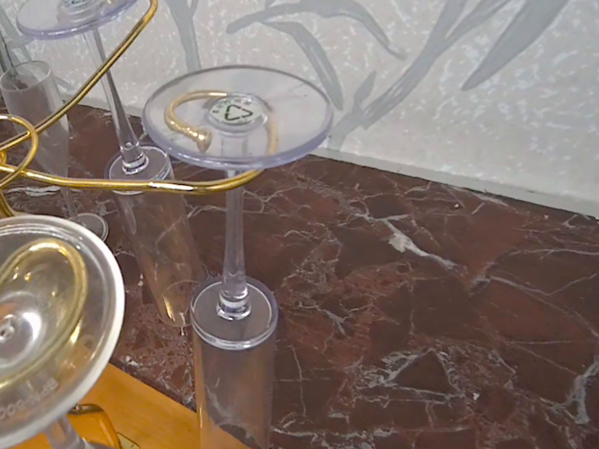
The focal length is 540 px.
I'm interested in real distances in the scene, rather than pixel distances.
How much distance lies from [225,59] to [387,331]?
39.5 centimetres

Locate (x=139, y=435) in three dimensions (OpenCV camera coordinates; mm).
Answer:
(-135, 167, 442)

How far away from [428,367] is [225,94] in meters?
0.376

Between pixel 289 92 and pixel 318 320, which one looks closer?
pixel 289 92

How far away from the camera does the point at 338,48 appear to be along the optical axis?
67.6 cm

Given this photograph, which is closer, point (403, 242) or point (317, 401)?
point (317, 401)

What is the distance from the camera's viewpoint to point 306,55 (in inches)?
27.33

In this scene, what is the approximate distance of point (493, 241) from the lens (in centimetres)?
63.1

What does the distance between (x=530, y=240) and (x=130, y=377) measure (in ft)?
1.367

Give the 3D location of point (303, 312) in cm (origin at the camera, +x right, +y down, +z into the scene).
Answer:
(-0.3, 8.1, 56.1)

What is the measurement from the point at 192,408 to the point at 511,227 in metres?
0.372

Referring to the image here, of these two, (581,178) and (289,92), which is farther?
(581,178)

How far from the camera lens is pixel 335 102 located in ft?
2.364

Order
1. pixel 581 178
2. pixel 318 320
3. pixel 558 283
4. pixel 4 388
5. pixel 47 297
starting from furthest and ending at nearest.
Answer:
pixel 581 178, pixel 558 283, pixel 318 320, pixel 47 297, pixel 4 388

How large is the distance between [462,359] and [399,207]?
0.183 meters

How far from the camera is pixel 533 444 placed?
488mm

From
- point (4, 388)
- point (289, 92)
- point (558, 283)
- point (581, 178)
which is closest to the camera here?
point (4, 388)

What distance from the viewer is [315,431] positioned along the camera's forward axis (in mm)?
480

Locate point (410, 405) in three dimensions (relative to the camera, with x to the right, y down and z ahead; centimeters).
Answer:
(8.3, 14.1, 50.2)

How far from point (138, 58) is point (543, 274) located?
1.838ft

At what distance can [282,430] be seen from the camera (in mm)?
478

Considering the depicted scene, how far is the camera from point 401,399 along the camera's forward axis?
50.6 cm

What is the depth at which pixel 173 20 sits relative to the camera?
2.357 ft
